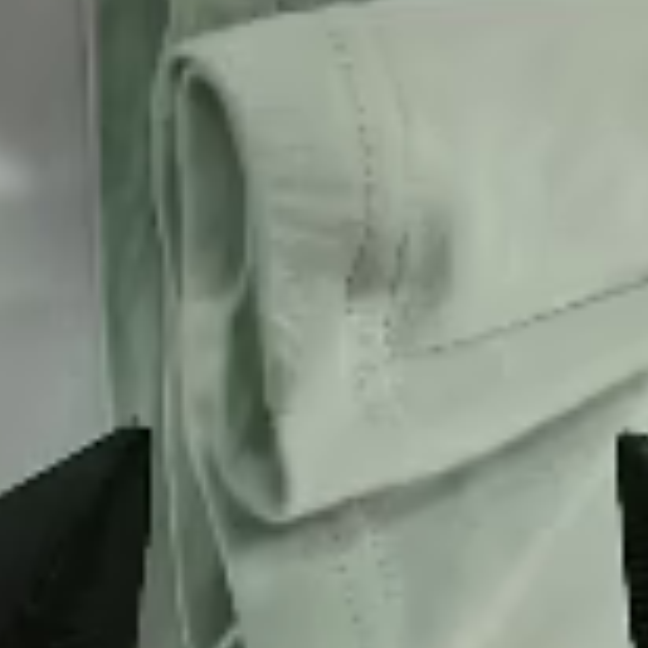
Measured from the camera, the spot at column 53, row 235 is 7.6 in away.
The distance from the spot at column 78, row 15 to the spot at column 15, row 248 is 1.2 in.
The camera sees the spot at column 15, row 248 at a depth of 7.5 in.
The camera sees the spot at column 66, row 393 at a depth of 7.9 in.
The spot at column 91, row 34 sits 7.3 in from the camera.
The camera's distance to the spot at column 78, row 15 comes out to 7.3 in.
